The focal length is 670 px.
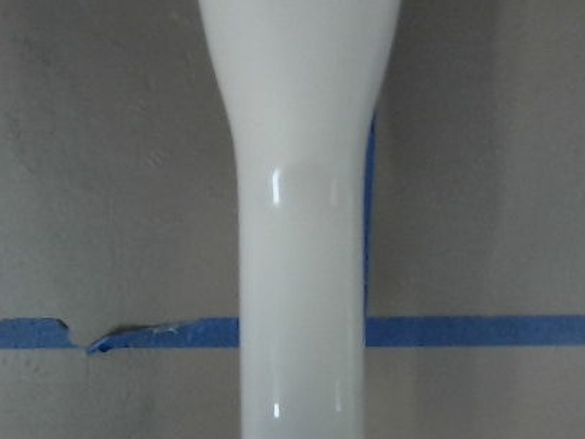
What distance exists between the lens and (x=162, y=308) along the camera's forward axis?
0.194 m

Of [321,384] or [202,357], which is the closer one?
[321,384]

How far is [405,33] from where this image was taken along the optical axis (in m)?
0.179

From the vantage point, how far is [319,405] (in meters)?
0.119

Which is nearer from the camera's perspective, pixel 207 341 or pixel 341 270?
pixel 341 270

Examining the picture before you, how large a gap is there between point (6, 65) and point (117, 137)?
1.33 inches

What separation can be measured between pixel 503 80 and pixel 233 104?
9.0cm

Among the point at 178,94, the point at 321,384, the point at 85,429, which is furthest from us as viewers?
the point at 85,429

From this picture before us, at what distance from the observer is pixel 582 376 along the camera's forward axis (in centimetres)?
20.7

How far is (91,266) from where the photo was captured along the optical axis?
0.620ft

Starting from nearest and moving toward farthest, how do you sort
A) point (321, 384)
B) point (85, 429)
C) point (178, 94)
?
point (321, 384) → point (178, 94) → point (85, 429)

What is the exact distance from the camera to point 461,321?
0.657 feet

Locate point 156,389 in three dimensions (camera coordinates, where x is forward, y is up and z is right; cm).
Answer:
(20.0, -5.2, -4.1)

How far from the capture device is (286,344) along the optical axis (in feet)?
0.392

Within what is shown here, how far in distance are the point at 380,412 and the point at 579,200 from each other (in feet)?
0.276

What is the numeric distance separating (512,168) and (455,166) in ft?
0.051

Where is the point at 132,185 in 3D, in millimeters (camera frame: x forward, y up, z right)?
(184, 9, -44)

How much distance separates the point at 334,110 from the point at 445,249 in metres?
0.086

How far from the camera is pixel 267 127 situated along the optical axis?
0.395 feet

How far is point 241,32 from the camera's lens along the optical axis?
0.120 m

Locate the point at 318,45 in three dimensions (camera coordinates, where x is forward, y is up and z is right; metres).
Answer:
(0.119, 0.030, 0.004)

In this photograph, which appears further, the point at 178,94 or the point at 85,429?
the point at 85,429

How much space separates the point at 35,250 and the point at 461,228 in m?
0.121
